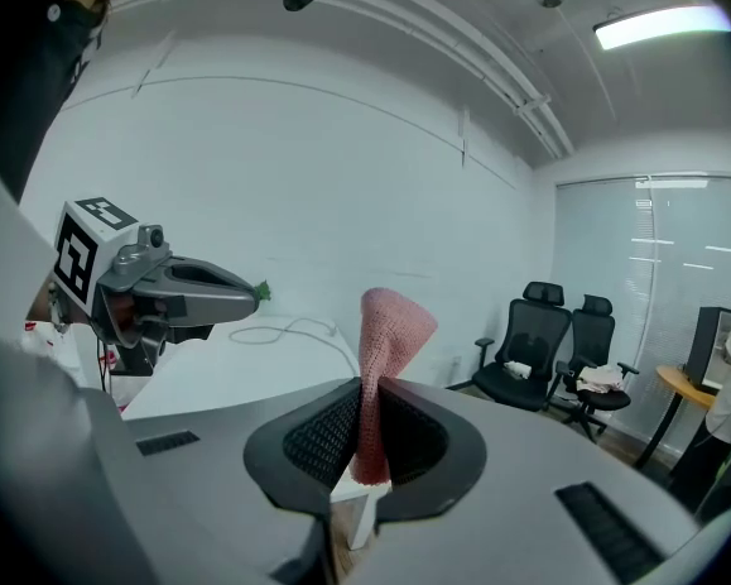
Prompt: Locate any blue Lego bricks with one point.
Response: I can't find the blue Lego bricks in this picture.

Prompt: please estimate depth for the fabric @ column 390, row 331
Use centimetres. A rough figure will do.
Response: 12 centimetres from the camera.

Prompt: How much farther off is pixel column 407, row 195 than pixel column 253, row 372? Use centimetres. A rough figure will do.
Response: My estimate is 66 centimetres.

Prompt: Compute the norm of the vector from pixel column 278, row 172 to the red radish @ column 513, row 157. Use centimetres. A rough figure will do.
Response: I can't see the red radish here.

